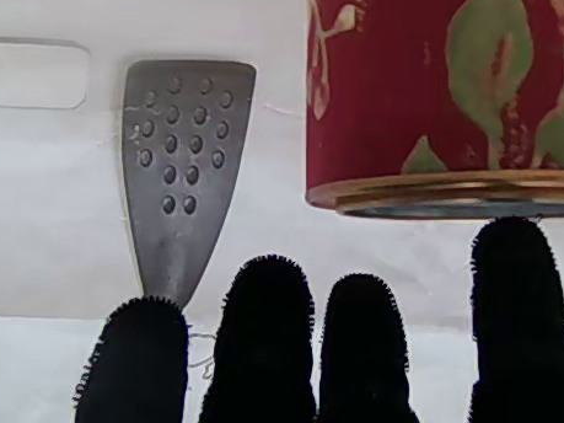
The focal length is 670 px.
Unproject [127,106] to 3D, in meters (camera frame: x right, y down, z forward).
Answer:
(-0.097, -0.066, 0.435)

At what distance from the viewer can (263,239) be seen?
0.415m

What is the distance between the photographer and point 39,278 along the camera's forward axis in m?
0.417

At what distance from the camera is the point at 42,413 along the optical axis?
391mm

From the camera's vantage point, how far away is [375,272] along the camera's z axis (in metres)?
0.408

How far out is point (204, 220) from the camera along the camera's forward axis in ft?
1.375

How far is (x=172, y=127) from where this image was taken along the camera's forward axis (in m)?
0.431

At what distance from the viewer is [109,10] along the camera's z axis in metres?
0.444

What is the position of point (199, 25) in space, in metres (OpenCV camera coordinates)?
(-0.051, -0.119, 0.438)

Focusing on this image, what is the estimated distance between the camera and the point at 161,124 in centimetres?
43.2

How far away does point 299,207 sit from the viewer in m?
0.420
